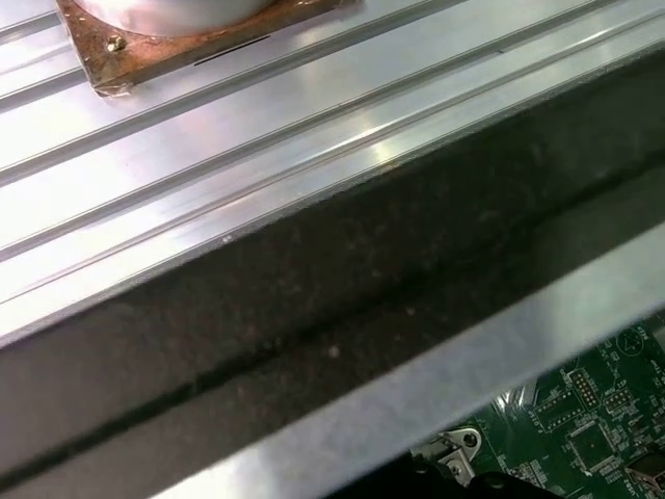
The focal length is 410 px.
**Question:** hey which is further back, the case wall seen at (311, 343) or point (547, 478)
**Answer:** point (547, 478)

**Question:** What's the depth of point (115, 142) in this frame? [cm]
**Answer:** approx. 21.5 centimetres

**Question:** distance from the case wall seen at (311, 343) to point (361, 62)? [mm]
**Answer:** approx. 234 millimetres

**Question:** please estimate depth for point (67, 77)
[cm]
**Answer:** approx. 21.7 centimetres

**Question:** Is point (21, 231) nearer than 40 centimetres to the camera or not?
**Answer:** yes

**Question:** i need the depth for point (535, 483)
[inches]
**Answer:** approx. 6.5 inches

